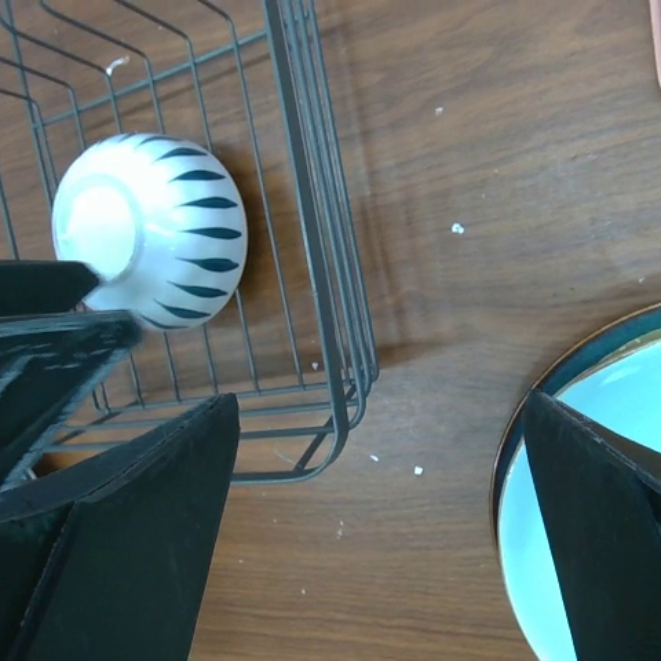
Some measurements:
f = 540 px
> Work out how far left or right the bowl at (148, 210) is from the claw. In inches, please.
left 4.5in
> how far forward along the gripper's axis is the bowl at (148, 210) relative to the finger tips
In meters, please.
0.135m
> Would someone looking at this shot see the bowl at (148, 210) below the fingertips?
no
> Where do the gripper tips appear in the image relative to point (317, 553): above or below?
above
